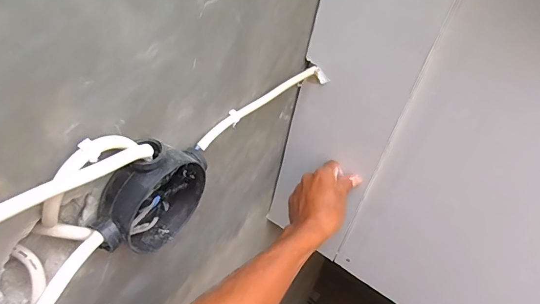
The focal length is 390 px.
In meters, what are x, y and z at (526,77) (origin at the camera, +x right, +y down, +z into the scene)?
(0.250, -0.073, 0.377)

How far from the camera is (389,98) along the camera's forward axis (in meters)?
0.47

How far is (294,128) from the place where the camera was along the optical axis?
573 mm

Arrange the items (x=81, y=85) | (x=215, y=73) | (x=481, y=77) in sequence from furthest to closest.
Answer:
1. (x=481, y=77)
2. (x=215, y=73)
3. (x=81, y=85)

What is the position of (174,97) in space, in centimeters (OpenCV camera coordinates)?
(-7.4, -4.2, 30.5)

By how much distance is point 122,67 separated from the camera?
24.6 centimetres

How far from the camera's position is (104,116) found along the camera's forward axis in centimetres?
25.6

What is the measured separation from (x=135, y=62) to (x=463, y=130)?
35.4cm

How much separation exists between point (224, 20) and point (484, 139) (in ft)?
1.03

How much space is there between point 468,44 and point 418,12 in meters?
0.07

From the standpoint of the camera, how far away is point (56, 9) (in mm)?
190

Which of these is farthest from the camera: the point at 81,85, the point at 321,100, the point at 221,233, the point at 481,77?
the point at 221,233

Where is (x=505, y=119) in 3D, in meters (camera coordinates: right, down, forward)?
(0.251, -0.035, 0.413)

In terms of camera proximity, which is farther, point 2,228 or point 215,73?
point 215,73

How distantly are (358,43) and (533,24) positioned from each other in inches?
6.69

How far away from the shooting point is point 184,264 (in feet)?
1.67

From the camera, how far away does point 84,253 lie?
267 millimetres

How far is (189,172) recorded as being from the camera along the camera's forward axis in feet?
1.13

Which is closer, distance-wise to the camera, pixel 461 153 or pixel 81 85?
pixel 81 85

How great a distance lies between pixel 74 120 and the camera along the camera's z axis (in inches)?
9.31

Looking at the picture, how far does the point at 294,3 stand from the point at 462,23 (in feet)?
0.53

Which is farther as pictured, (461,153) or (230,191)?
(230,191)

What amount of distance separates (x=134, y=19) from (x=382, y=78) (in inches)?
12.25
